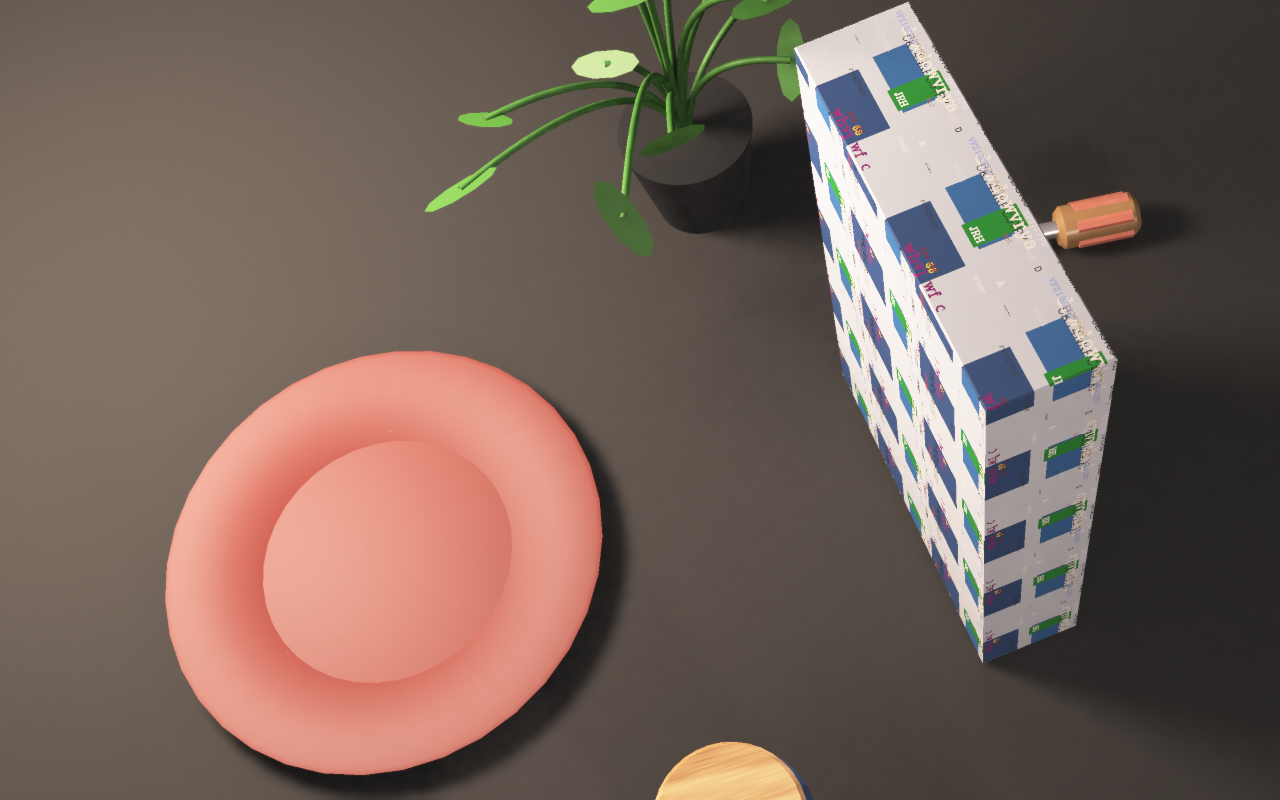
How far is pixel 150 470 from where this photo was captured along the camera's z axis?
3.410ft

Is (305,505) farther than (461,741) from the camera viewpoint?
Yes

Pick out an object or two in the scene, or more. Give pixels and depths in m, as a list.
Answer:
- screwdriver (1094,220): 0.973 m

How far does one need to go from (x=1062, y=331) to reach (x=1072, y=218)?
357mm

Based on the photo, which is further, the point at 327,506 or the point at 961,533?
the point at 327,506

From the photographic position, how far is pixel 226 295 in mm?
1088

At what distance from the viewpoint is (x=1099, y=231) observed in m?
0.977

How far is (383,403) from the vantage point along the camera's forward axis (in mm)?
1019

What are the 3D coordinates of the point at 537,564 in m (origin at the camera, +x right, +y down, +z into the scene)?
(-0.058, 0.092, 0.956)

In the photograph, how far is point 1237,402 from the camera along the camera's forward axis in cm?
93.6

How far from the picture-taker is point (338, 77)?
1153mm

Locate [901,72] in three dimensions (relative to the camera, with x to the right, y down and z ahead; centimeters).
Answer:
(10.8, -13.6, 70.5)

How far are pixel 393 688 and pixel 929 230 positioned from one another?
0.434m

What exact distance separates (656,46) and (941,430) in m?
0.303

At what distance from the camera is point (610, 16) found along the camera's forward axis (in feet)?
3.725

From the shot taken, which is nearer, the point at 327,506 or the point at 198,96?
the point at 327,506

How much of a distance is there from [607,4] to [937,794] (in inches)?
16.93

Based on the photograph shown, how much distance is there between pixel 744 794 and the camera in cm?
77.1
